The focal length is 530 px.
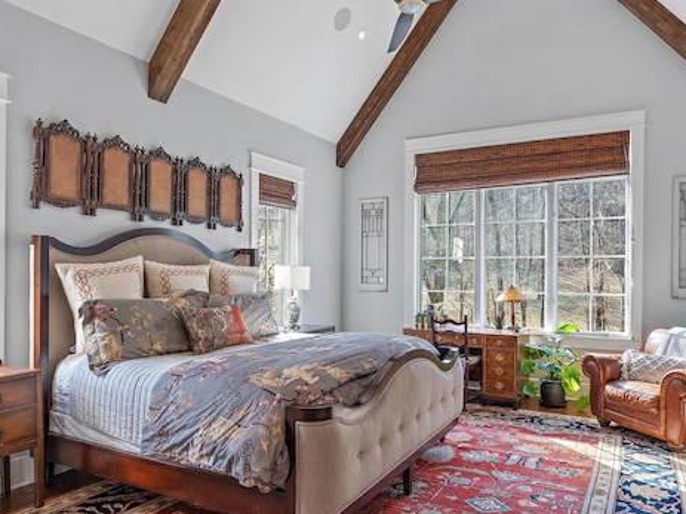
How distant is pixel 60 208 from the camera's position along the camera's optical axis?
3.63 meters

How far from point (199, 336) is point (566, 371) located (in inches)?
132

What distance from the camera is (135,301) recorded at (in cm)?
335

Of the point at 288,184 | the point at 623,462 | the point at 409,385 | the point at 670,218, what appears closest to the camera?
the point at 409,385

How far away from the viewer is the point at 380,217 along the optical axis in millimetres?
6380

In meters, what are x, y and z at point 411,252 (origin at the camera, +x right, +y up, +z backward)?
(0.80, 0.05, -6.16)

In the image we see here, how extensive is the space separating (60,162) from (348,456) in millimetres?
2730

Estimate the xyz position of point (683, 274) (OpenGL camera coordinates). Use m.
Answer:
(3.09, -0.16, -4.65)

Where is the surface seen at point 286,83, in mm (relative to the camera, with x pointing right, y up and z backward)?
(-548, 1710, -5319)

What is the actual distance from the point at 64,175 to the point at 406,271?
369cm

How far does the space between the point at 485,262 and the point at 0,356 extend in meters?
4.45

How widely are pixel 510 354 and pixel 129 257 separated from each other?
343 cm

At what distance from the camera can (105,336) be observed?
308 cm

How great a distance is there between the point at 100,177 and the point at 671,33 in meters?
4.85

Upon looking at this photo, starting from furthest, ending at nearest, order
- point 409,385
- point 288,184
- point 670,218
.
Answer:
1. point 288,184
2. point 670,218
3. point 409,385

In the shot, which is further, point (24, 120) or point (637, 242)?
point (637, 242)

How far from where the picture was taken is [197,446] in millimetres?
2415

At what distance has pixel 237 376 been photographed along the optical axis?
2492 millimetres

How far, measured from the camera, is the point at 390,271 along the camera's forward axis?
6.27m

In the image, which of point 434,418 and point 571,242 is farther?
point 571,242

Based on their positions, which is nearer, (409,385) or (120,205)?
(409,385)

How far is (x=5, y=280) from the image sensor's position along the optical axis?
3.32 metres

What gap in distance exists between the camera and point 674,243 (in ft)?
15.4
